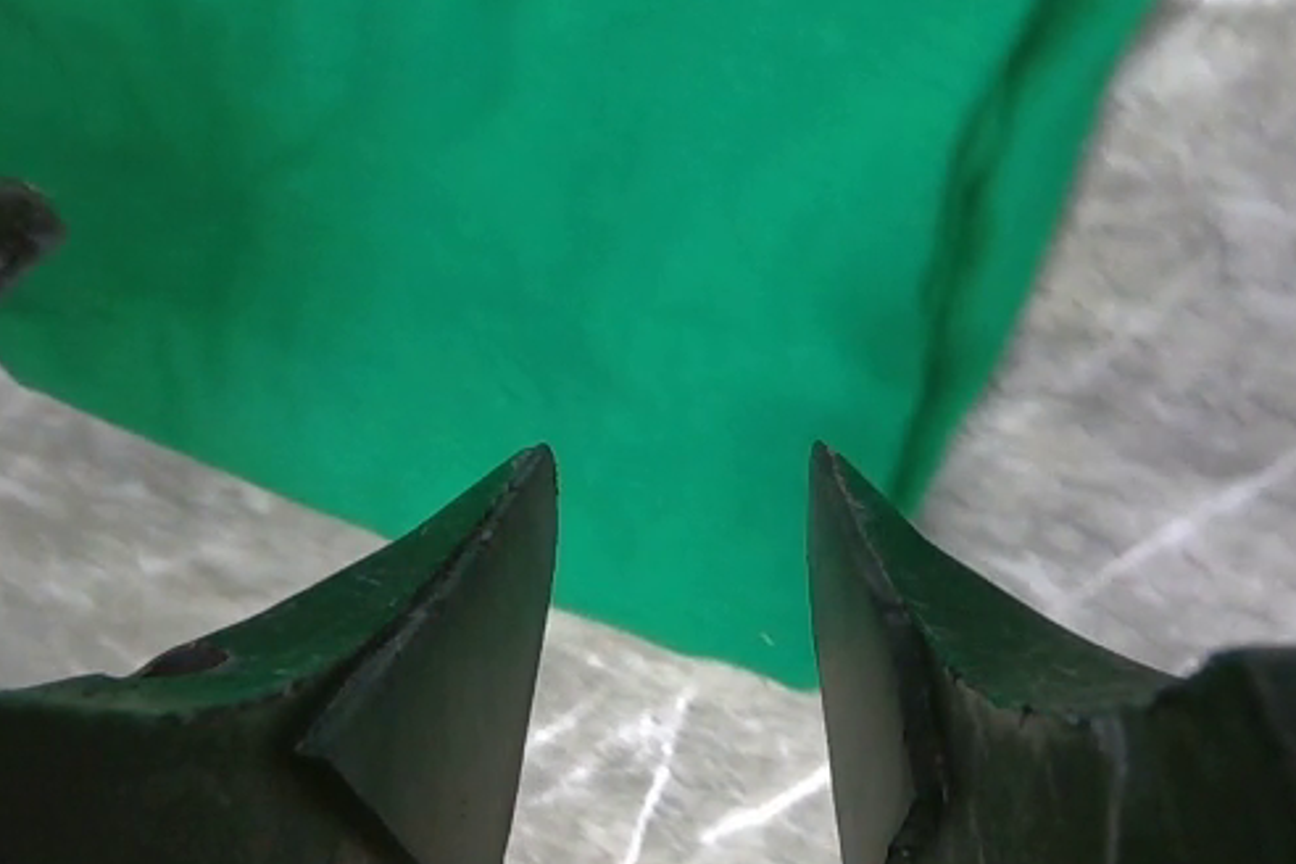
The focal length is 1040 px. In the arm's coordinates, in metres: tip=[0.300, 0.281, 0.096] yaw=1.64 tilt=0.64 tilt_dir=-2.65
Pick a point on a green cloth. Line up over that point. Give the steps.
Green cloth: pixel (601, 88)
Spot straight below the gripper: (788, 339)
Error right in the picture: about -0.040 m
Error up in the picture: about 0.049 m
Picture right, in the arm's axes = (cos(yaw), sin(yaw)) = (cos(1.64), sin(1.64)) = (-0.069, 0.998)
Picture up, in the arm's axes = (-sin(yaw), cos(yaw)) = (-0.998, -0.069)
Move = error right * picture right + error up * picture up = -0.040 * (-0.069, 0.998) + 0.049 * (-0.998, -0.069) = (-0.046, -0.043) m
New position = tip + move = (0.300, 0.281) + (-0.046, -0.043) = (0.254, 0.238) m
Length of the move = sqrt((-0.046)^2 + (-0.043)^2) = 0.063 m
Lined up before moving (within 0.02 m)? 0.063 >= 0.02, so no
